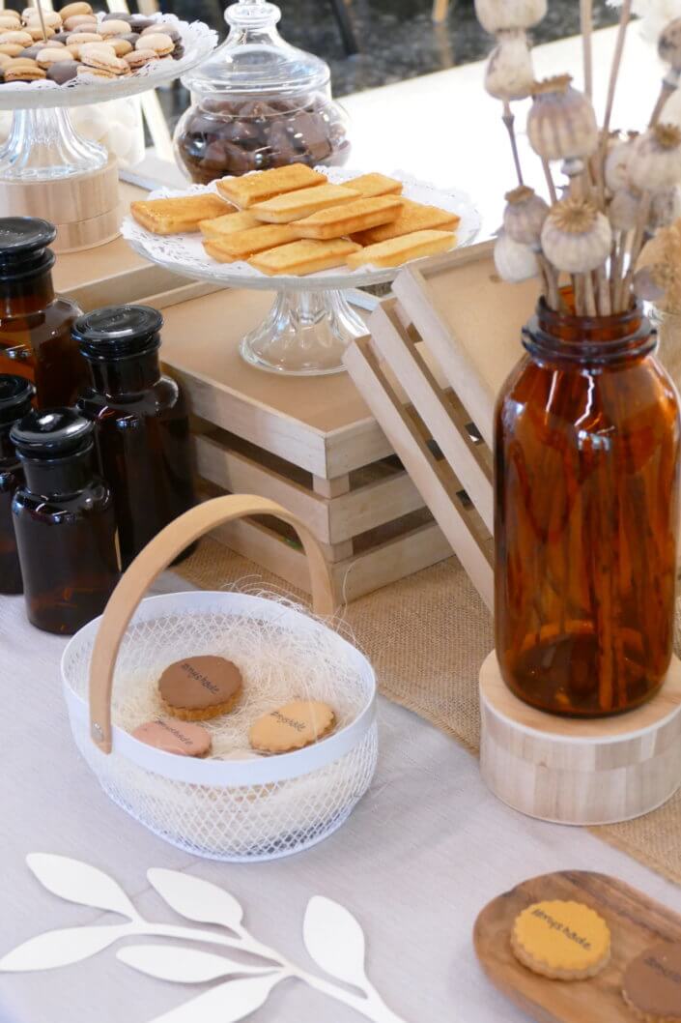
From the camera, how far is the wooden slatted crate located at (297, 453)?
Options: 5.4 ft | 2.0 ft | 3.3 ft
=> 5.4 ft
Check the length of the glass cake stand located at (298, 300).
Options: 1.4 ft | 1.0 ft
=> 1.0 ft
Which one's longer overall, the amber glass bottle located at (135, 421) or the white scalloped cake plate located at (249, 277)?
Options: the amber glass bottle | the white scalloped cake plate
=> the white scalloped cake plate
